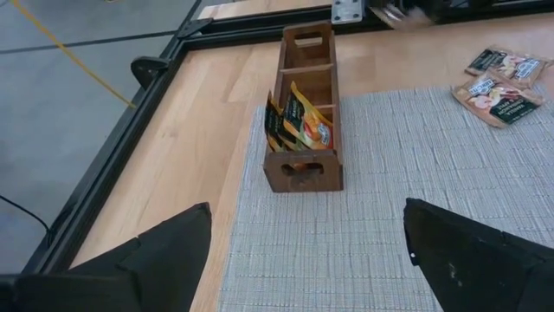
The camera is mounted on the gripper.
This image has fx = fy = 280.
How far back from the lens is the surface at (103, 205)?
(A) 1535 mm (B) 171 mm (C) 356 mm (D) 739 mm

C

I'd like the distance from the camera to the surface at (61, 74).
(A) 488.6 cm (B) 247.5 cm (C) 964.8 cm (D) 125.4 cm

B

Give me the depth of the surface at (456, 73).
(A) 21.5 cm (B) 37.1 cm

B

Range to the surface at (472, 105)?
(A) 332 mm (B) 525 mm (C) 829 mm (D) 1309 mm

A

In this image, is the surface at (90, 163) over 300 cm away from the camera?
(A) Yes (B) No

B

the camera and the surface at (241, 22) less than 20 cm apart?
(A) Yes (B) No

B

